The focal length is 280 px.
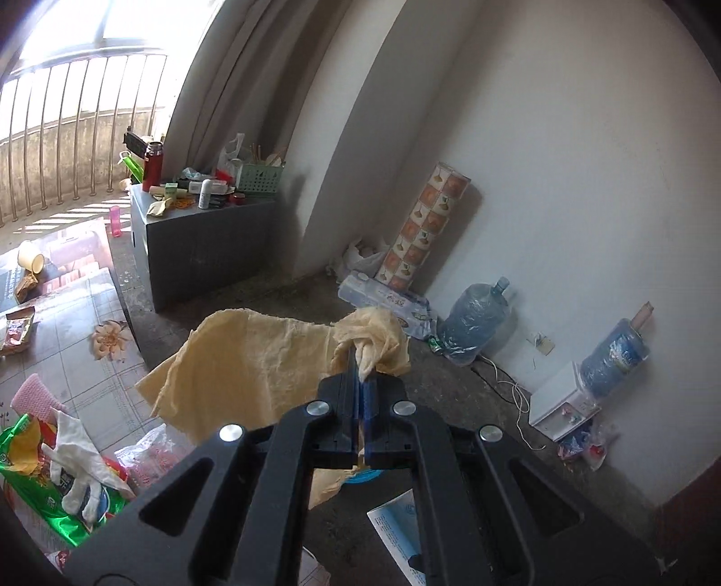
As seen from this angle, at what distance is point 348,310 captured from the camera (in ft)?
4.586

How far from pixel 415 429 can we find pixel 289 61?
1371 millimetres

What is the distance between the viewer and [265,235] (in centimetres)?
117.2

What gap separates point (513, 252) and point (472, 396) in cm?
77.7

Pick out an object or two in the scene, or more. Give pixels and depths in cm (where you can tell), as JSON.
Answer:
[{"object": "white box", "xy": [563, 406], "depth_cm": 108.8}, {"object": "crumpled tan rag", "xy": [253, 361]}, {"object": "green snack bag", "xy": [36, 487]}, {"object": "grey cabinet", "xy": [203, 248], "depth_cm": 92.9}, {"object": "floral table", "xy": [77, 361]}, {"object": "white glove", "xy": [77, 455]}]

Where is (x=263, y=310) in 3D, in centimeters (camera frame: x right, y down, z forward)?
(-43.3, 10.1, 116.7)

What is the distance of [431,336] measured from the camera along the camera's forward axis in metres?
1.411

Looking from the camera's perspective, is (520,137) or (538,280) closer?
(520,137)

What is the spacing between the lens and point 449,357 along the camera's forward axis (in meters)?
1.397

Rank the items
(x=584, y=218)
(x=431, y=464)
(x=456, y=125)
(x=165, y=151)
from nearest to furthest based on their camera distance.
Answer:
1. (x=431, y=464)
2. (x=165, y=151)
3. (x=584, y=218)
4. (x=456, y=125)

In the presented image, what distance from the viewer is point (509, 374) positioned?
4.876 feet

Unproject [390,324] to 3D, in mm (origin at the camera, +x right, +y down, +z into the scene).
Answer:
(12, 16, 119)

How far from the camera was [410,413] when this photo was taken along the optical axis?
0.076 metres

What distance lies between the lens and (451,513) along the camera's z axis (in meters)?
0.040

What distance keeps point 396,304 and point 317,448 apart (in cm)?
137.3

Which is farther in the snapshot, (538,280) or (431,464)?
(538,280)

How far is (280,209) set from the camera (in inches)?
50.60

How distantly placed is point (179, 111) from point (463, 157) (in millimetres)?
1368
